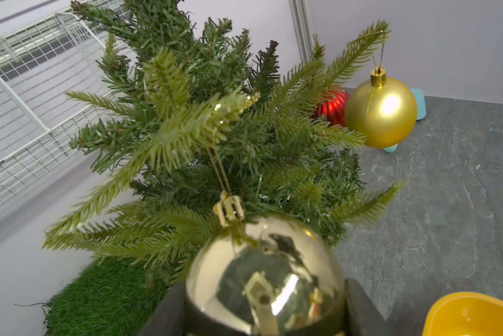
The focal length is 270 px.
Q: Which gripper-frame move puts the fingers right at the shiny bauble located at (264,277)?
A: Right by 1 mm, up by 25 mm, back by 13 mm.
